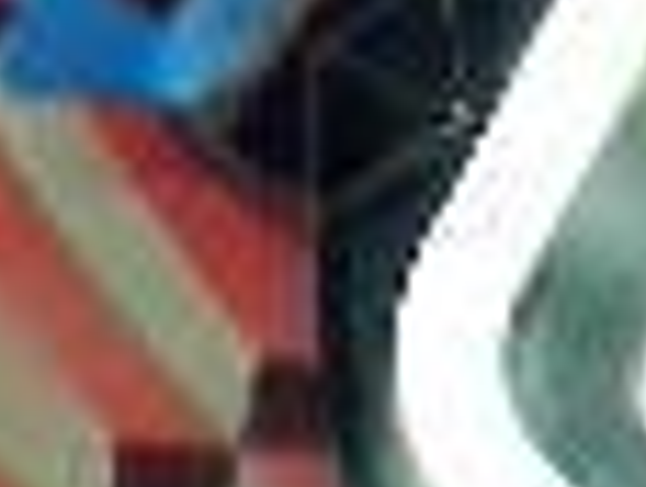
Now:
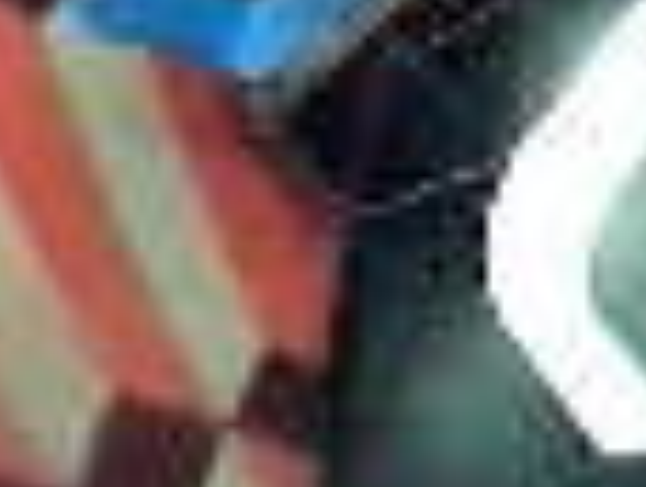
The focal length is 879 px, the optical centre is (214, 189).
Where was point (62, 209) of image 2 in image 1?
[29, 272]
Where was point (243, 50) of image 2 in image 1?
[173, 74]
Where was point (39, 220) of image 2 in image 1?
[8, 289]
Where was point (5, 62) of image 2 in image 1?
out of view
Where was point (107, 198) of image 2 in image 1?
[71, 249]
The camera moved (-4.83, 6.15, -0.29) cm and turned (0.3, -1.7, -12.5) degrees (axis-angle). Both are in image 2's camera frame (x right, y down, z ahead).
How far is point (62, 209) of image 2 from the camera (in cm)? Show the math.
Same point in image 1: (29, 272)
Lens distortion: small
With the camera's turn undone = (29, 272) rotated by (-0.3, 1.7, 12.5) degrees = (42, 237)
Shift in y = 237 - 209 = 28 px
Pixels from centre = 237 - 189 = 48 px
Depth = (focal length × move down - pixels from centre × move ahead) / shift = (879 × 6.15 - 48 × (-0.29)) / 28 = (5405.85 - (-13.92)) / 28 = 5419.77 / 28 = 193.6 cm
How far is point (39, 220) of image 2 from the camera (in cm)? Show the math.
Same point in image 1: (8, 289)
Lens distortion: small
With the camera's turn undone = (8, 289) rotated by (-0.3, 1.7, 12.5) degrees = (18, 249)
Shift in y = 249 - 220 = 29 px
Pixels from centre = 249 - 189 = 60 px
Depth = (focal length × move down - pixels from centre × move ahead) / shift = (879 × 6.15 - 60 × (-0.29)) / 29 = (5405.85 - (-17.4)) / 29 = 5423.25 / 29 = 187.0 cm
